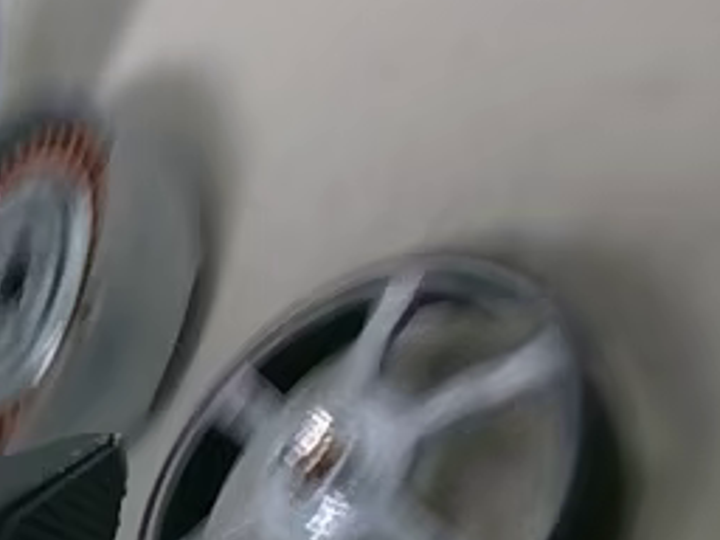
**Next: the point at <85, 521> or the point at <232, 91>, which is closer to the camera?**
The point at <85, 521> is closer.

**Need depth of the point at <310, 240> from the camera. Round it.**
I'd say 22 cm.

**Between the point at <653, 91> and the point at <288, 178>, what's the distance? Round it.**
Estimated: 9 cm.

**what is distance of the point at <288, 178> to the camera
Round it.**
Depth: 24 cm.

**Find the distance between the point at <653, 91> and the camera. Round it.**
About 17 cm.

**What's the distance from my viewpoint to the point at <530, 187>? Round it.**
It's 18 cm away.

